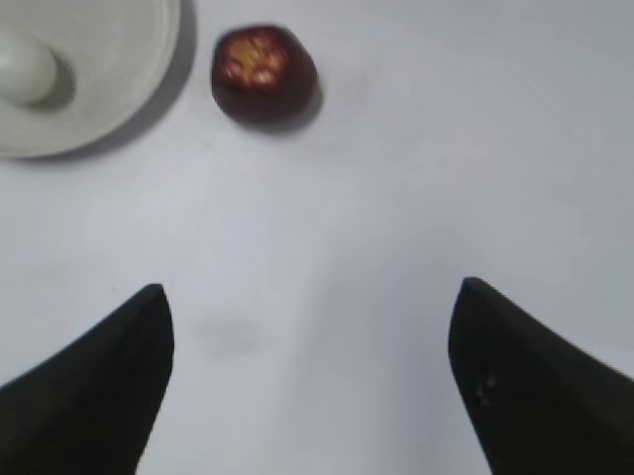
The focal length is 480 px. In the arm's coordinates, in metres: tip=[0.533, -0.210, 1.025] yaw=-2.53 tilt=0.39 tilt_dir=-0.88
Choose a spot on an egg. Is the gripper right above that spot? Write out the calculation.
Egg: at (27, 63)
Going straight down, the gripper lands at: (318, 245)
Gap right in the image ~ -0.173 m
Gap up in the image ~ 0.112 m
Image right, in the arm's axes = (cos(yaw), sin(yaw)) = (cos(-2.53), sin(-2.53)) = (-0.819, -0.574)
Image up, in the arm's axes = (-sin(yaw), cos(yaw)) = (0.574, -0.819)
Move = gap right * image right + gap up * image up = -0.173 * (-0.819, -0.574) + 0.112 * (0.574, -0.819) = (0.206, 0.008) m
Target = tip + move = (0.533, -0.210) + (0.206, 0.008) = (0.739, -0.202) m
Distance to move = sqrt(0.206**2 + 0.008**2) = 0.206 m
Lined up (within 0.02 m)? 0.206 >= 0.02, so no
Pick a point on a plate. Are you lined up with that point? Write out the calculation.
Plate: at (115, 45)
Going straight down, the gripper lands at: (318, 245)
Gap right in the image ~ -0.131 m
Gap up in the image ~ 0.131 m
Image right, in the arm's axes = (cos(yaw), sin(yaw)) = (cos(-2.53), sin(-2.53)) = (-0.819, -0.574)
Image up, in the arm's axes = (-sin(yaw), cos(yaw)) = (0.574, -0.819)
Move = gap right * image right + gap up * image up = -0.131 * (-0.819, -0.574) + 0.131 * (0.574, -0.819) = (0.182, -0.032) m
Target = tip + move = (0.533, -0.210) + (0.182, -0.032) = (0.715, -0.242) m
Distance to move = sqrt(0.182**2 + (-0.032)**2) = 0.185 m
Lined up (within 0.02 m)? 0.185 >= 0.02, so no
